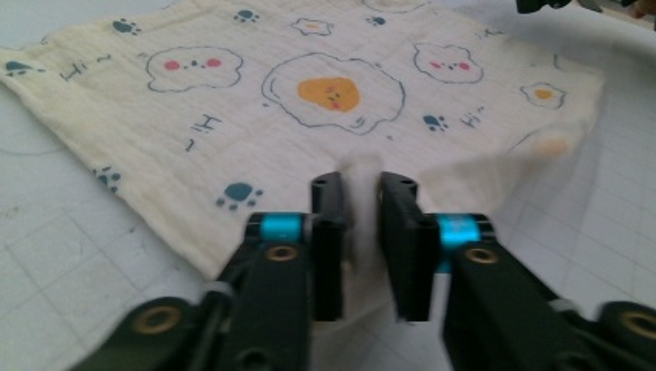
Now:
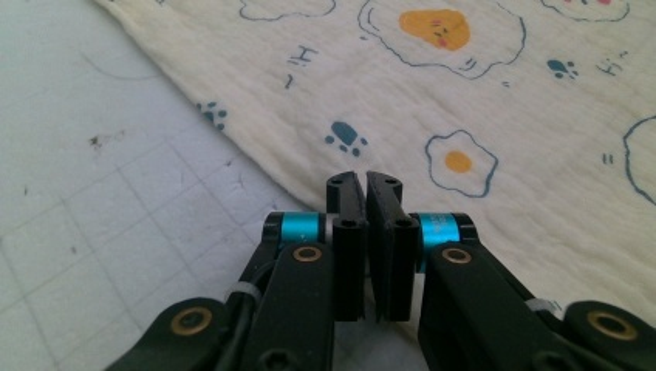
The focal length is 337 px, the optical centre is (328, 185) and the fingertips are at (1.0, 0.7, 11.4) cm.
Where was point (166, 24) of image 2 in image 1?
[69, 97]
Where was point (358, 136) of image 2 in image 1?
[254, 190]
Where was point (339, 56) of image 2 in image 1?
[241, 124]
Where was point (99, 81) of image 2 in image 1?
out of view
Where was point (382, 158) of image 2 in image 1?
[276, 207]
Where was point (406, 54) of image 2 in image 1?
[303, 117]
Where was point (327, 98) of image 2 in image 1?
[226, 161]
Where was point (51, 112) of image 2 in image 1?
out of view
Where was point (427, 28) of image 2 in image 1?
[322, 94]
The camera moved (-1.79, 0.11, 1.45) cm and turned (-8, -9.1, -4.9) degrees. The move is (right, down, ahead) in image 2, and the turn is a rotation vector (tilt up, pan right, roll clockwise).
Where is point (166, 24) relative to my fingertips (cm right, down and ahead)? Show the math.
Same point in image 1: (69, 97)
Lens distortion: small
Corrected for the turn = (69, 97) rotated by (8, 9.1, 4.9) degrees = (145, 37)
Disparity in x = 145 - 166 = -21 px
Pixels from centre = 145 - 328 = -183 px
Depth = (focal length × move right - pixels from centre × move ahead) / disparity = (337 × (-1.79) - (-183) × 1.45) / (-21) = (-603.23 - (-265.35)) / (-21) = -337.88 / (-21) = 16.1 cm
Right of the camera = (x - centre x) × depth / focal length = (166 - 328) × 16.1 / 337 = -7.7 cm
Down from the camera = (y - centre y) × depth / focal length = (24 - 185) × 16.1 / 337 = -7.7 cm
From the fingertips = (right, down, depth) - fingertips = (-7.7, -7.7, 16.1) - (1.0, 0.7, 11.4) = (-8.7, -8.4, 4.7) cm
Between the fingers? no
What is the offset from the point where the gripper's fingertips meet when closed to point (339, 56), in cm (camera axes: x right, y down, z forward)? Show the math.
Same point in image 1: (241, 124)
Lens distortion: small
Corrected for the turn = (241, 124) rotated by (8, 9.1, 4.9) degrees = (302, 71)
Disparity in x = 302 - 339 = -37 px
Pixels from centre = 302 - 328 = -26 px
Depth = (focal length × move right - pixels from centre × move ahead) / disparity = (337 × (-1.79) - (-26) × 1.45) / (-37) = (-603.23 - (-37.7)) / (-37) = -565.53 / (-37) = 15.3 cm
Right of the camera = (x - centre x) × depth / focal length = (339 - 328) × 15.3 / 337 = 0.5 cm
Down from the camera = (y - centre y) × depth / focal length = (56 - 185) × 15.3 / 337 = -5.9 cm
From the fingertips = (right, down, depth) - fingertips = (0.5, -5.9, 15.3) - (1.0, 0.7, 11.4) = (-0.5, -6.6, 3.9) cm
Between the fingers? no
